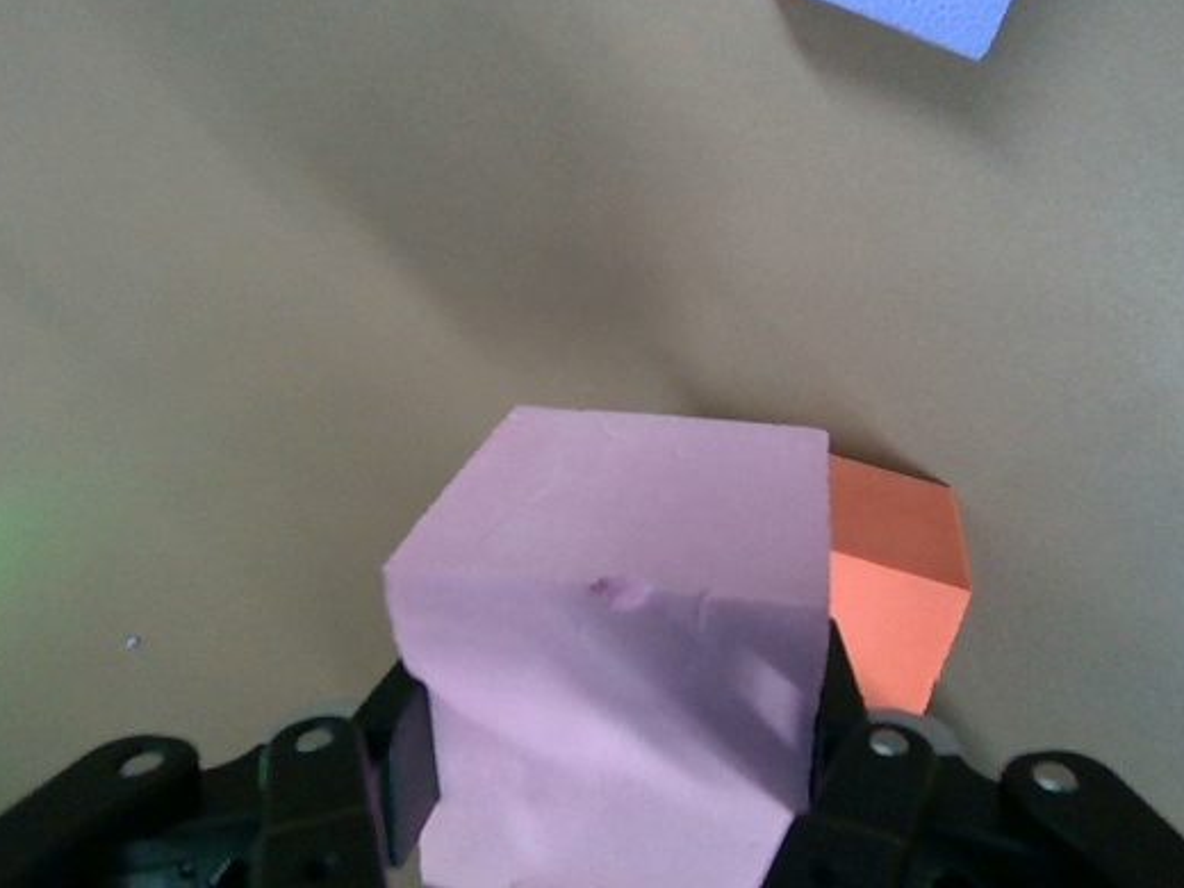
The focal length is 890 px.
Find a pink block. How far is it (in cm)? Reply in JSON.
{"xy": [606, 593], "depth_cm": 11.7}
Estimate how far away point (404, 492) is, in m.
0.33
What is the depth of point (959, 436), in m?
0.28
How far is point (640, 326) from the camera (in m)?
0.29
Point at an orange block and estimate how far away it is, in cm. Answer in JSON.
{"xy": [900, 563], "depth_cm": 23.8}
